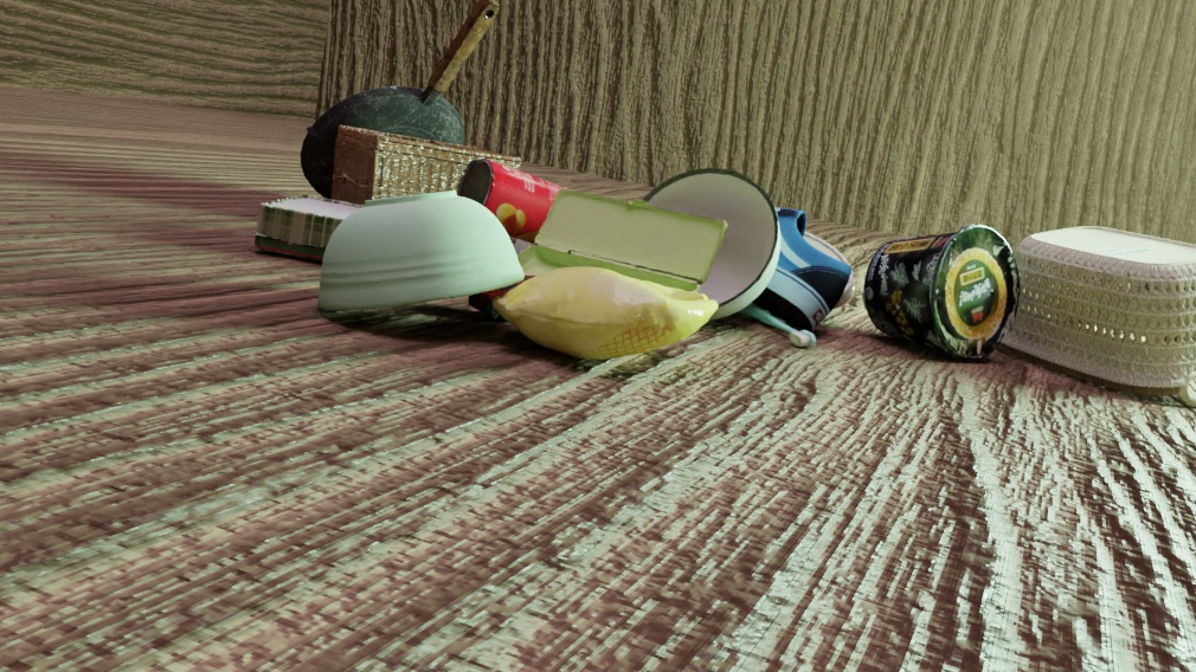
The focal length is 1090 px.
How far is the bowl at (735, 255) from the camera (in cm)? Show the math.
Edges: (673, 177), (749, 305)
True size ≈ 14.4 cm
Size in the image = sqrt((749 - 673)^2 + (305 - 177)^2) = 149 px
Depth = focal length * true size / size in the image = 1090 * 14.4 / 149 = 105.3 cm
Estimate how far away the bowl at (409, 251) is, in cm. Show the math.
Edges: (319, 278), (516, 252)
True size ≈ 14.9 cm
Size in the image = sqrt((516 - 319)^2 + (278 - 252)^2) = 199 px
Depth = focal length * true size / size in the image = 1090 * 14.9 / 199 = 81.6 cm
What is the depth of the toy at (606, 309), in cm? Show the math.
Edges: (506, 291), (690, 336)
True size ≈ 14.1 cm
Size in the image = sqrt((690 - 506)^2 + (336 - 291)^2) = 189 px
Depth = focal length * true size / size in the image = 1090 * 14.1 / 189 = 81.3 cm
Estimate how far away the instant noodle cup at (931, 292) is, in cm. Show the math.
Edges: (862, 294), (1018, 294)
True size ≈ 16.0 cm
Size in the image = 1018 - 862 = 156 px
Depth = focal length * true size / size in the image = 1090 * 16.0 / 156 = 111.8 cm
